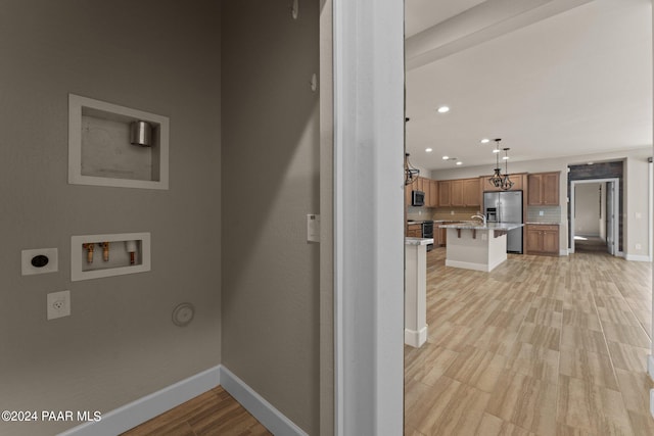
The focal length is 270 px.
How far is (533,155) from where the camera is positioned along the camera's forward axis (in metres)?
6.99

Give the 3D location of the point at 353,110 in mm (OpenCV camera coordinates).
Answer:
(77, -315, 804)

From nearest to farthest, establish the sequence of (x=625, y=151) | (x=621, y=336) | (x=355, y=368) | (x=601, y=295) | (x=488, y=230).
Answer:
(x=355, y=368), (x=621, y=336), (x=601, y=295), (x=488, y=230), (x=625, y=151)

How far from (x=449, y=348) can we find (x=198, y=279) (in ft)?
6.78

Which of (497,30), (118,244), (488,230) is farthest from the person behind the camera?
(488,230)

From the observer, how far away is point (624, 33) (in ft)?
7.21

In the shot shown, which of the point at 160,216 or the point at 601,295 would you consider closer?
the point at 160,216

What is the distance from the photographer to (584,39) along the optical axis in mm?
2271

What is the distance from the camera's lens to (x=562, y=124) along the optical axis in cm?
449

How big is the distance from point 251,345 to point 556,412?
1806 mm

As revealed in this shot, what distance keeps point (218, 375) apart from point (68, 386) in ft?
2.41

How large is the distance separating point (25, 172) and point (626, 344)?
4.24 meters

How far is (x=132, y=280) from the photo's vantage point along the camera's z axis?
1.46m

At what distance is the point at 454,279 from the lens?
4.65m

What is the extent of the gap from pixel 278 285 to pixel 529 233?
8356 millimetres

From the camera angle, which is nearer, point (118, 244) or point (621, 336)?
point (118, 244)

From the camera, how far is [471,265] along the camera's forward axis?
543 centimetres

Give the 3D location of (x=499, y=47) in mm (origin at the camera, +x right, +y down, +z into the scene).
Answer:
(1508, -1494, 2398)

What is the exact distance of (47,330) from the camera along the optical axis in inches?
48.3

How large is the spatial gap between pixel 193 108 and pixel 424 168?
28.1 ft

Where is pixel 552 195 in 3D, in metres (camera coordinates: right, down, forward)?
(5.93, -0.59, 7.20)

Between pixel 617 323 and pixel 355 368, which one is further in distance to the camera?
pixel 617 323

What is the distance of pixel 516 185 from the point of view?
300 inches
